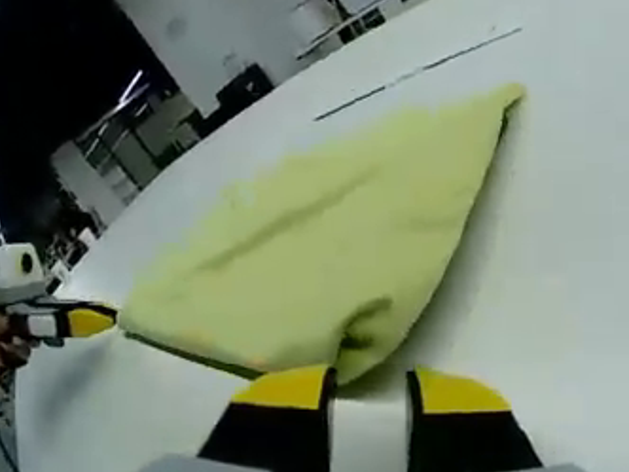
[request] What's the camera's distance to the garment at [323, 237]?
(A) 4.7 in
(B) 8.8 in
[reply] (B)
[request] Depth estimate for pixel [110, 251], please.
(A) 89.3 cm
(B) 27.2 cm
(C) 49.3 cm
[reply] (A)
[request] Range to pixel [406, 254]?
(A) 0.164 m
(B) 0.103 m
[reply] (A)
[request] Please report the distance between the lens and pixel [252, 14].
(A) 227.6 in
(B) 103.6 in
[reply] (B)
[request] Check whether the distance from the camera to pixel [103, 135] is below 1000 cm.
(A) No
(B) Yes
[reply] (B)
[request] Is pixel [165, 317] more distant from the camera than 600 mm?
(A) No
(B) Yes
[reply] (A)
